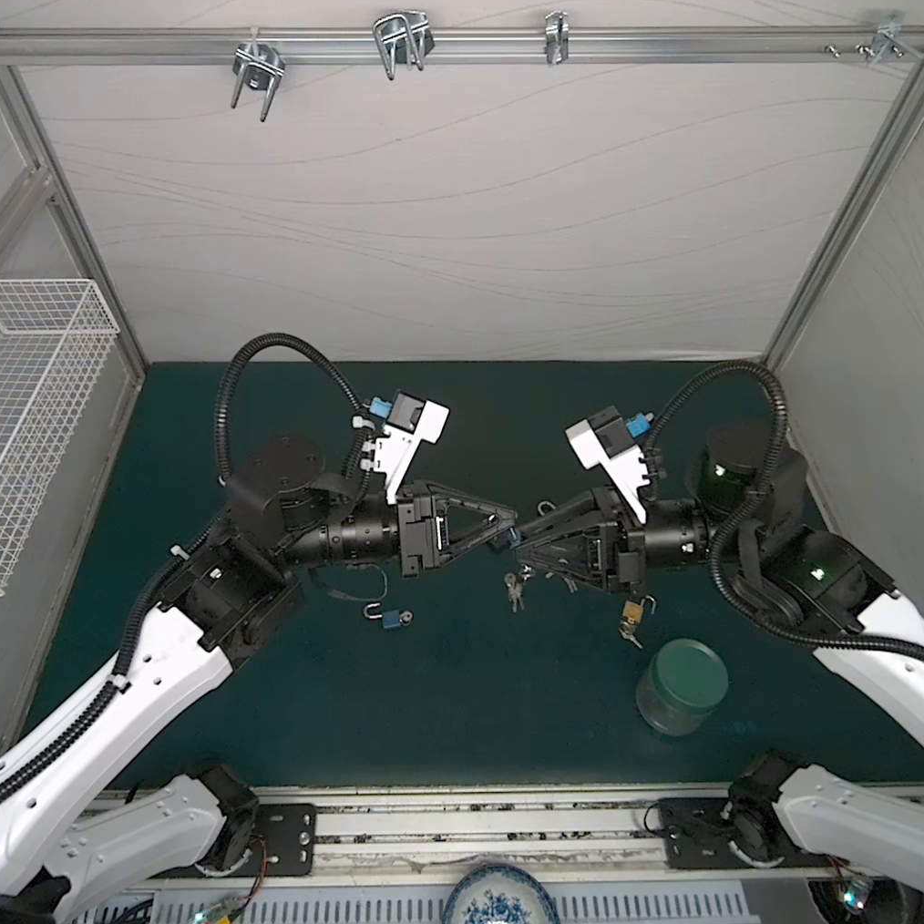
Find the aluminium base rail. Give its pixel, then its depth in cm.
(509, 830), 77.1 cm
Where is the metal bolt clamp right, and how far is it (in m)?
(888, 38), 0.784 m
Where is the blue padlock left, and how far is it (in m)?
(392, 620), 0.917 m
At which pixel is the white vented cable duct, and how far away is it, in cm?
(251, 908), 71.3 cm
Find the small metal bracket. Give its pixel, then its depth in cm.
(557, 45), 79.5 cm
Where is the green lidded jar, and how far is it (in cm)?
(685, 681), 76.7 cm
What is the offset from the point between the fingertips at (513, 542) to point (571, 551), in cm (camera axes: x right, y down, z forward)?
5.4, 1.0, 1.3
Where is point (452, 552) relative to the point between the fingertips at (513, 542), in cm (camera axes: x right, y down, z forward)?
-5.5, 0.2, -3.6
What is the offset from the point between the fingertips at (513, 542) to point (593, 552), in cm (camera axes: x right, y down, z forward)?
6.4, 0.3, -2.9
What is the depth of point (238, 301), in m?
1.15
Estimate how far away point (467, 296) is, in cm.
117.1
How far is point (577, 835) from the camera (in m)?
0.77
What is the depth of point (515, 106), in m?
0.90
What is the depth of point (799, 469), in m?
0.48
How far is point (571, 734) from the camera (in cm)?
83.5
